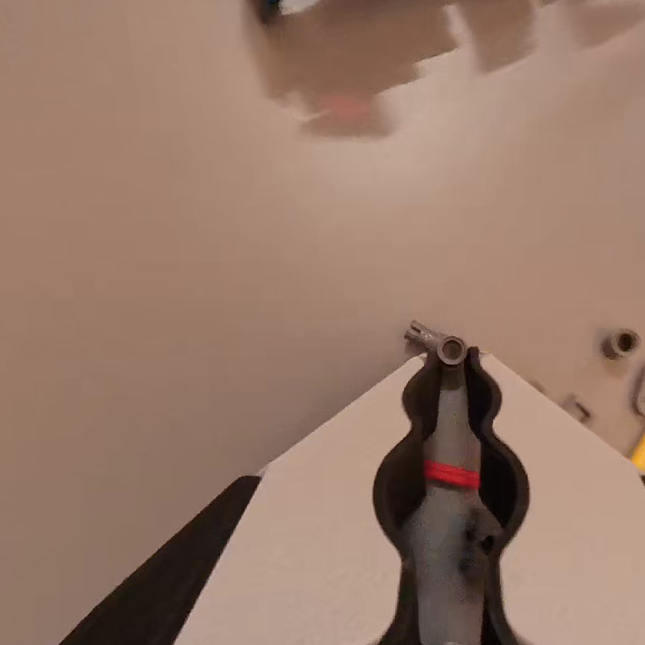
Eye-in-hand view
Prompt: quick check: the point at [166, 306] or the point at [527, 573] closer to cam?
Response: point at [527, 573]

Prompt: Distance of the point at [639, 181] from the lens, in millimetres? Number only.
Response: 157

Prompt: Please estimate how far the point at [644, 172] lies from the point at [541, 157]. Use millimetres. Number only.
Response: 28

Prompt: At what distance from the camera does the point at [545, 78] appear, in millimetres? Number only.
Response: 165

